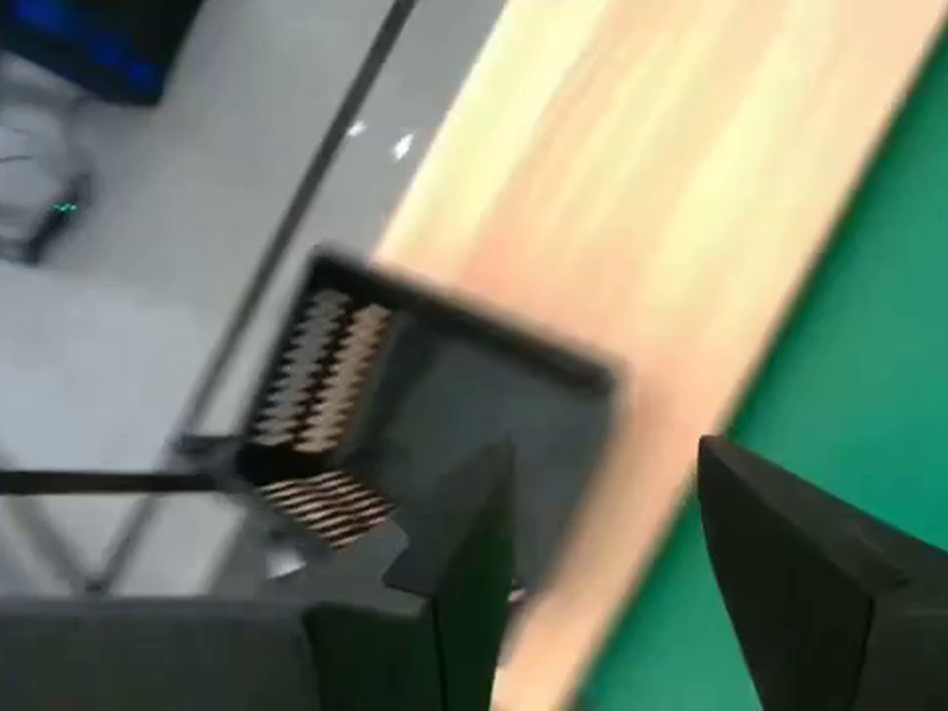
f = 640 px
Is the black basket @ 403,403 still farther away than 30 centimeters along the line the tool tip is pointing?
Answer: No
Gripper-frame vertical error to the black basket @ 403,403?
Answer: 6.8 centimeters down
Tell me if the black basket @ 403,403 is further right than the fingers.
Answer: No
